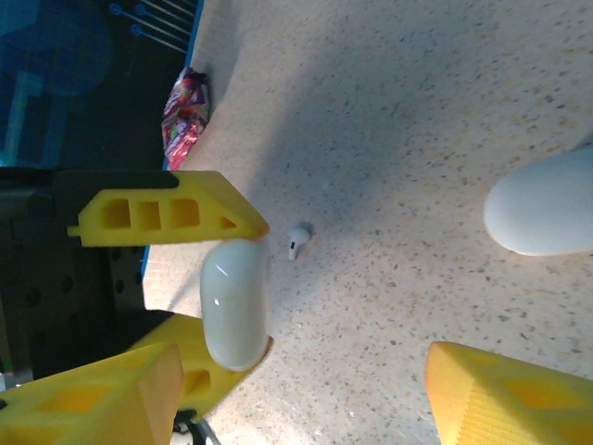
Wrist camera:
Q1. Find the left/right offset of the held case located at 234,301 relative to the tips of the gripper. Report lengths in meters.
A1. Left: 0.021 meters

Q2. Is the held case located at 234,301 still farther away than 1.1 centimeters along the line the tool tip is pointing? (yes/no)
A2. Yes

